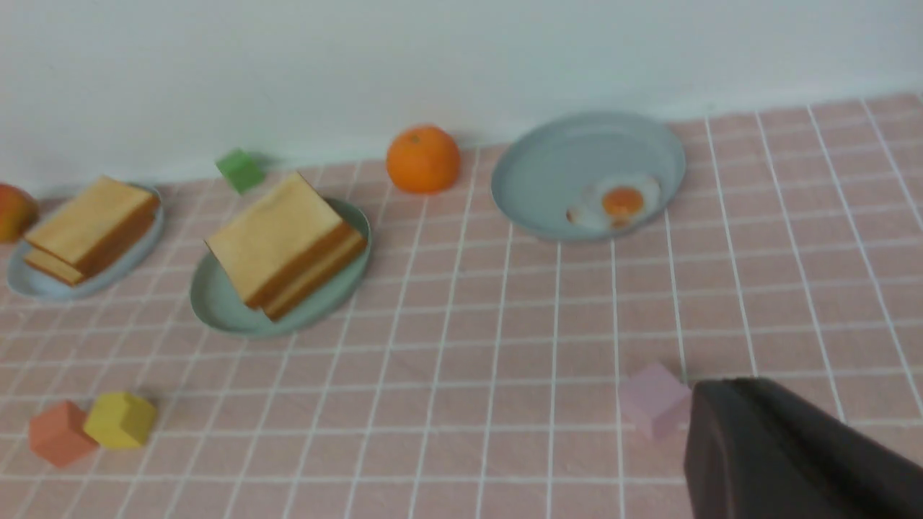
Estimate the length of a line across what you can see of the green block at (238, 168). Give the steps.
True span ≈ 4.5 cm
Edge pixels: (228, 154), (252, 186)
Apparent span = √((252 - 228)² + (186 - 154)²) = 40 px
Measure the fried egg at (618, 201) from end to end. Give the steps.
True span ≈ 7.4 cm
Edge pixels: (577, 201), (659, 201)
Apparent span = 659 - 577 = 82 px
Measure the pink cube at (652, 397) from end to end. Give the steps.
True span ≈ 4.2 cm
Edge pixels: (632, 377), (678, 423)
Apparent span = √((678 - 632)² + (423 - 377)²) = 65 px
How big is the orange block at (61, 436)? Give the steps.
True span ≈ 4.8 cm
Edge pixels: (47, 410), (74, 460)
Apparent span = √((74 - 47)² + (460 - 410)²) = 57 px
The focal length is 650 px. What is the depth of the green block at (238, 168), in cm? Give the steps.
Distance = focal length × true span / apparent span = 650 × 4.5 / 40 = 73.1 cm
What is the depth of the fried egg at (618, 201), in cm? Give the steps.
Distance = focal length × true span / apparent span = 650 × 7.4 / 82 = 58.7 cm
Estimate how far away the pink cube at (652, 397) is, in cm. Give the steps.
Distance = focal length × true span / apparent span = 650 × 4.2 / 65 = 42.0 cm
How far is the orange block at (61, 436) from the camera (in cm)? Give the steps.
Distance = focal length × true span / apparent span = 650 × 4.8 / 57 = 54.7 cm
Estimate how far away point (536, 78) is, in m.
0.664
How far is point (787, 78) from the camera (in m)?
0.630
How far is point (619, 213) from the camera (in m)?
0.592
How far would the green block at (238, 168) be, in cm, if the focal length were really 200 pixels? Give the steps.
Distance = focal length × true span / apparent span = 200 × 4.5 / 40 = 22.5 cm
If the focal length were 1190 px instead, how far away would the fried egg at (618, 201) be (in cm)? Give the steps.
Distance = focal length × true span / apparent span = 1190 × 7.4 / 82 = 107.4 cm
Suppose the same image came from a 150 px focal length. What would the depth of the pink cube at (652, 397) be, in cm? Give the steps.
Distance = focal length × true span / apparent span = 150 × 4.2 / 65 = 9.7 cm
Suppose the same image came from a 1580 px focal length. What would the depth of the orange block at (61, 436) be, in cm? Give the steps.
Distance = focal length × true span / apparent span = 1580 × 4.8 / 57 = 133.1 cm
